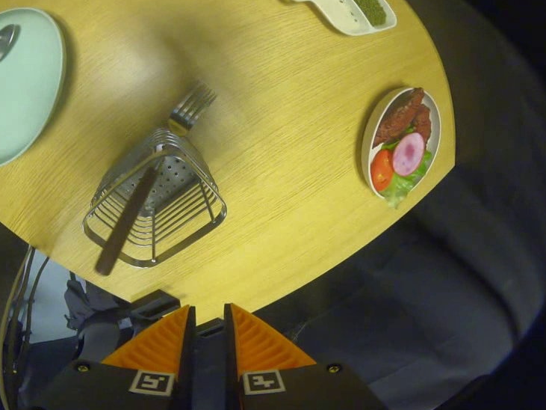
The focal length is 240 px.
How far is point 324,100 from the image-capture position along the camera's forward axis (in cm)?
26.7

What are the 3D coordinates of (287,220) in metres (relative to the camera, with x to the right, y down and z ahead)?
(0.021, 0.025, 0.355)

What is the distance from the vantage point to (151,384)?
0.051 meters

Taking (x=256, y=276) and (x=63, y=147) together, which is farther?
(x=256, y=276)

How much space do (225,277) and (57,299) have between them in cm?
133.9

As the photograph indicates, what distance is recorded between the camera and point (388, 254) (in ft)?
2.117

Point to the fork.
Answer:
(149, 172)

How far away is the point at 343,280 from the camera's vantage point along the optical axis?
2.222ft

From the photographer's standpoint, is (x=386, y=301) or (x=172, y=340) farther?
(x=386, y=301)

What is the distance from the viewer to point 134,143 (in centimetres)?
21.0

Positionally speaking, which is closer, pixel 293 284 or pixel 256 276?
pixel 256 276

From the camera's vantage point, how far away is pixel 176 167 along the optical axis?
0.237 meters

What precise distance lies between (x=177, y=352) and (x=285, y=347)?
1.86 inches

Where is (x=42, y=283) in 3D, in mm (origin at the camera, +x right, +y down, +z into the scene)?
(-1206, 494, 814)

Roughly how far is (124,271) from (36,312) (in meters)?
1.569

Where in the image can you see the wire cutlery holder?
(155, 203)

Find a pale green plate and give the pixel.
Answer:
(19, 105)

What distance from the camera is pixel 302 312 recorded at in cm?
68.4

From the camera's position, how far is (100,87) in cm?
16.3

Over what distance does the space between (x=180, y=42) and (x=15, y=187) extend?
0.867ft

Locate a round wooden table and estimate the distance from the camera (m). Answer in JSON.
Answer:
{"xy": [254, 82], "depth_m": 0.225}
